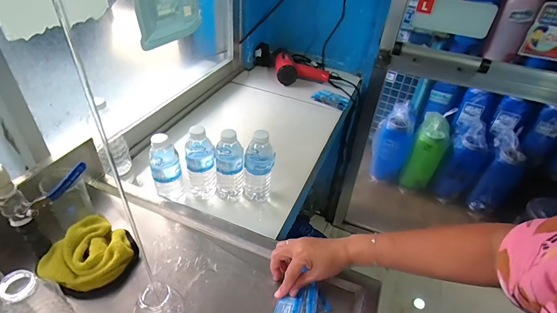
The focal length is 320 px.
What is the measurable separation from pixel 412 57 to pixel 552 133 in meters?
1.480

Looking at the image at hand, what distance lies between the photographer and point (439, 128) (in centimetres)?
192.2

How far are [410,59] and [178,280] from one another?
976 mm

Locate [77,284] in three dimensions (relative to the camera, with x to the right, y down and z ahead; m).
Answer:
(-0.312, 0.198, 0.501)

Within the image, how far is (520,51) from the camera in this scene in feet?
3.272

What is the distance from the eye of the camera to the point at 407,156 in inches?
78.33

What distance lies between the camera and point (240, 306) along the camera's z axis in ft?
1.659

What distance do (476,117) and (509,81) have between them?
3.811ft

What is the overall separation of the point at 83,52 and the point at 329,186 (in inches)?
48.71

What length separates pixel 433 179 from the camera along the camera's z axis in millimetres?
2034

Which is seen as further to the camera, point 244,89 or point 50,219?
point 244,89

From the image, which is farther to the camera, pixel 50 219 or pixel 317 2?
pixel 317 2

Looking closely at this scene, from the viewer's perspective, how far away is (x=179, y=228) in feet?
2.005

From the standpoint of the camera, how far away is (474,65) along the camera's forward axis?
3.347 feet

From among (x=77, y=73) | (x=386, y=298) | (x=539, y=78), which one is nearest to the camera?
(x=77, y=73)

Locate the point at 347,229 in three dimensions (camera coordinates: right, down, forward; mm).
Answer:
(363, 383, 1696)

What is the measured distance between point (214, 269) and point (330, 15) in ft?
3.278

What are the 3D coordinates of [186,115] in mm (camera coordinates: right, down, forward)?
(-345, -153, 1211)

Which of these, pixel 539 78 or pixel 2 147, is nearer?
pixel 2 147

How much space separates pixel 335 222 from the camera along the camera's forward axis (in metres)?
1.735

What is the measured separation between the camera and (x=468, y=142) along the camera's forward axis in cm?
180.3

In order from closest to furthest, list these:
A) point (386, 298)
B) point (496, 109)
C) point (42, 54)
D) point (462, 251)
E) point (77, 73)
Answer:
1. point (462, 251)
2. point (42, 54)
3. point (77, 73)
4. point (386, 298)
5. point (496, 109)

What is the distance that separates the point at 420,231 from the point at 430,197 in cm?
179.7
